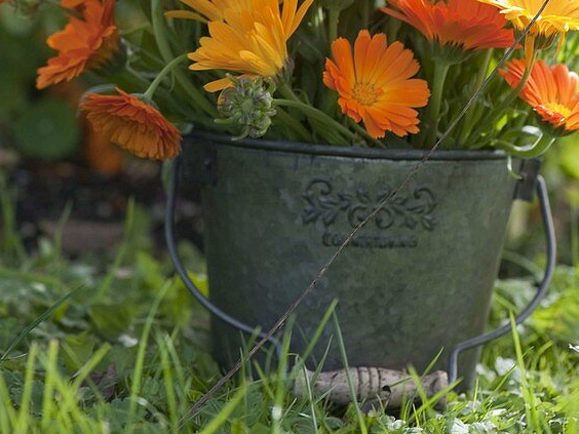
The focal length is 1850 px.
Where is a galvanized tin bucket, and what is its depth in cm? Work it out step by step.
Location: (377, 269)
Opposite edges: (167, 225), (550, 269)
Size in the image = √((550 - 167)² + (269 - 225)²) = 386 px
Physical size ≈ 19.0 cm
Distance from the camera = focal length × physical size / size in the image = 1850 × 19.0 / 386 = 91.1 cm
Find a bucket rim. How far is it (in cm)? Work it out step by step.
Location: (347, 150)
Opposite edges: (184, 139), (507, 158)
Size in the image = √((507 - 184)² + (158 - 139)²) = 324 px
Physical size ≈ 15.4 cm
Distance from the camera = focal length × physical size / size in the image = 1850 × 15.4 / 324 = 87.9 cm
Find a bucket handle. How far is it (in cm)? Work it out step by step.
Location: (504, 328)
Opposite edges: (175, 268), (554, 261)
Size in the image = √((554 - 175)² + (268 - 261)²) = 379 px
Physical size ≈ 19.5 cm
Distance from the camera = focal length × physical size / size in the image = 1850 × 19.5 / 379 = 95.2 cm
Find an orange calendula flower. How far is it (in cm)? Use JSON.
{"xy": [568, 99], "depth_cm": 86.7}
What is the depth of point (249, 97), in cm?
83.1
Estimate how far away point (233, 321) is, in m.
0.91
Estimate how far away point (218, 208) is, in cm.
93.5
